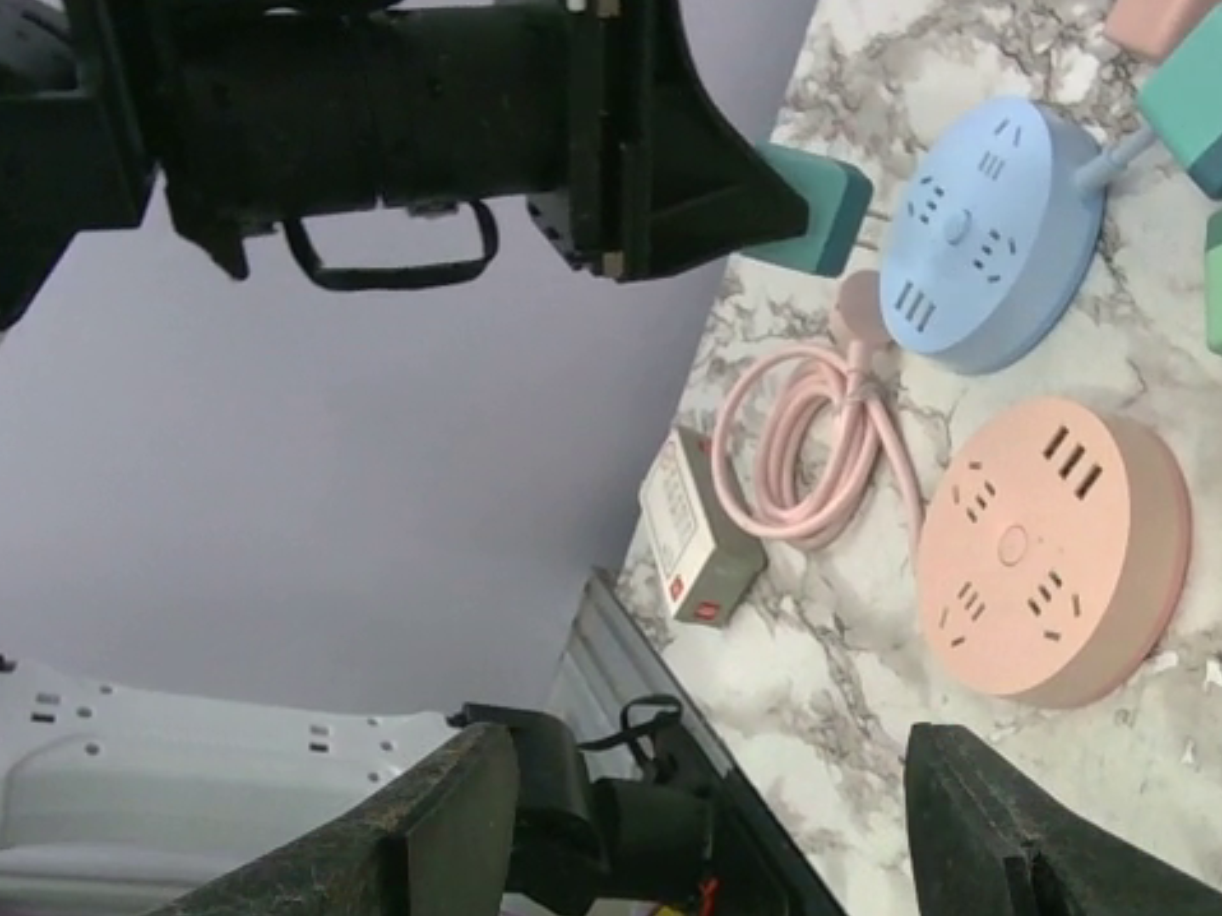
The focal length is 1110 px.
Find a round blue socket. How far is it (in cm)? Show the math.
Position in the image: (991, 236)
Opposite edges: (935, 359), (1050, 111)
Size in the image = √((1050 - 935)² + (359 - 111)²) = 273 px
Physical size ≈ 10.2 cm
Depth = focal length · physical size / size in the image = 1110 · 10.2 / 273 = 41.5 cm
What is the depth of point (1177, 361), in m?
0.38
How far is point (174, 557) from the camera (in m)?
0.71
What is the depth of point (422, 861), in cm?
10.4
